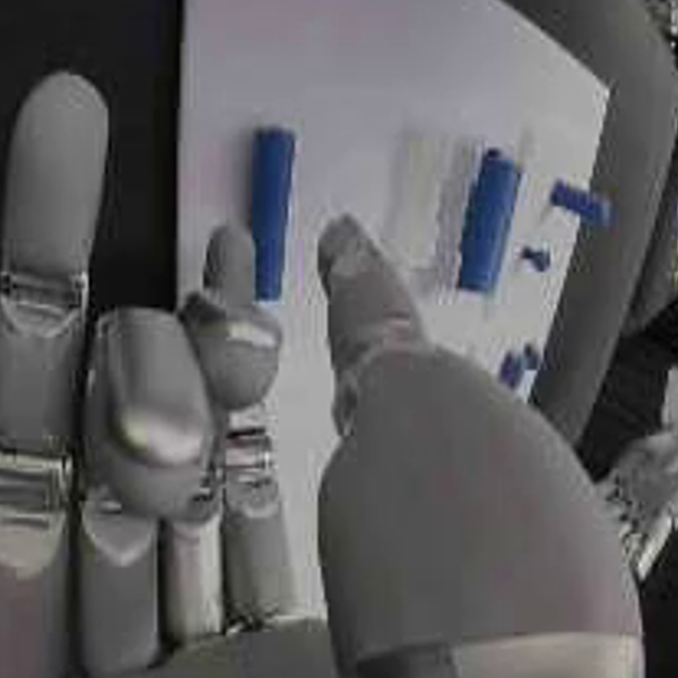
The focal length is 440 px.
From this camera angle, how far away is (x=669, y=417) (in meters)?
0.422

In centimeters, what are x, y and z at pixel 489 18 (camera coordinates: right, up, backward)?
(8.5, 14.0, -21.4)

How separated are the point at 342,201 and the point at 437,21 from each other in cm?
8.7

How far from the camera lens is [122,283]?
0.141 metres

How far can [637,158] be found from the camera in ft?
1.590

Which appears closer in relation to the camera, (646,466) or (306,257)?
(306,257)

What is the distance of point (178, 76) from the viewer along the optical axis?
0.422 feet

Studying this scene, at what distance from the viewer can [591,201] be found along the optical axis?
288mm

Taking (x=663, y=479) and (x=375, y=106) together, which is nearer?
(x=375, y=106)

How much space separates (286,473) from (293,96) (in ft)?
0.482

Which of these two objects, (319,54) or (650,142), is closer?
(319,54)

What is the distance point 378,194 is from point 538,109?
154 mm

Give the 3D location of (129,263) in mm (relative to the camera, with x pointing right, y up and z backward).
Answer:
(-71, 21, -140)

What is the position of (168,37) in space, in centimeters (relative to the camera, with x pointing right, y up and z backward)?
(-5.2, 7.8, -12.2)

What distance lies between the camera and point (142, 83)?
123mm

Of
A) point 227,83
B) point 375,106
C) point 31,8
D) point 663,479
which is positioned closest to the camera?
point 31,8

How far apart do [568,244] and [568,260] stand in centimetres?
2.2

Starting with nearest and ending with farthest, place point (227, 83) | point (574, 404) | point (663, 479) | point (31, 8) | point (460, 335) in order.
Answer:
point (31, 8) < point (227, 83) < point (460, 335) < point (663, 479) < point (574, 404)

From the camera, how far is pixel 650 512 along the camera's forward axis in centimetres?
40.8

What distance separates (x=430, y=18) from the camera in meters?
0.188

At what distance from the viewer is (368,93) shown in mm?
180

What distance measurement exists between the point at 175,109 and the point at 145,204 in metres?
0.027
